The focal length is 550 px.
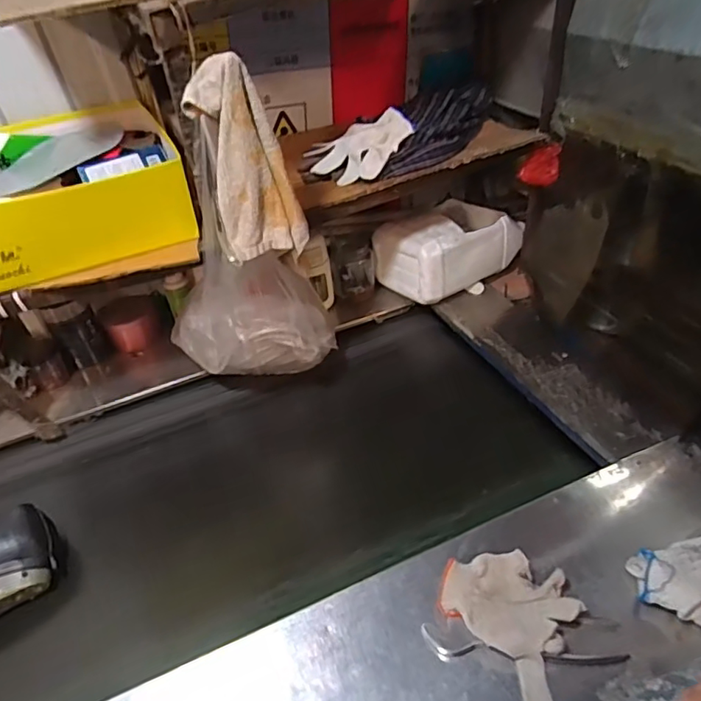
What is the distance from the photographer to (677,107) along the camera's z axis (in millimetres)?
723

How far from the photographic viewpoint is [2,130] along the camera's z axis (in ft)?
2.714

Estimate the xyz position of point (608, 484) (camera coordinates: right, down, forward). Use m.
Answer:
(0.332, 0.172, 0.704)

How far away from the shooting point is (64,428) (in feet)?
2.941

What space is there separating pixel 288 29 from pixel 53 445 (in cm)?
78.5

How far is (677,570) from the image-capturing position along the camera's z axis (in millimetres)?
580

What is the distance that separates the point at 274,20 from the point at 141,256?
0.454 m

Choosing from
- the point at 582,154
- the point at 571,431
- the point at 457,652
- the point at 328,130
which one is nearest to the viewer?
the point at 457,652

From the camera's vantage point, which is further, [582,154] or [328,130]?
[328,130]

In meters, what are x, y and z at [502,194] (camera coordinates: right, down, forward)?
(0.352, -0.360, 1.266)

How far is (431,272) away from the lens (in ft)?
3.280

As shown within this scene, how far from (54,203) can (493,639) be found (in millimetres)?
717

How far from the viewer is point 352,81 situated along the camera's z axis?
3.342 feet

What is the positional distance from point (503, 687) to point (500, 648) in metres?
0.034

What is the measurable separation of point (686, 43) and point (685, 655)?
0.717 metres

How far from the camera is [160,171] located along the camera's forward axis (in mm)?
725

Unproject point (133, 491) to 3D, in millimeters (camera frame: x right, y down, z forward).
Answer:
(-324, 210, 816)

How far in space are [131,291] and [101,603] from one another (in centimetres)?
57.6

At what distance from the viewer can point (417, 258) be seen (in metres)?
0.994

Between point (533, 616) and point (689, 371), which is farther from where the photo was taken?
point (689, 371)

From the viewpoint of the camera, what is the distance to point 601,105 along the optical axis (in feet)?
2.688

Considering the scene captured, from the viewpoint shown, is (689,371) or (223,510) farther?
(689,371)

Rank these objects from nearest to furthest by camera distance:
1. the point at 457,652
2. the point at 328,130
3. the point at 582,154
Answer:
the point at 457,652 → the point at 582,154 → the point at 328,130
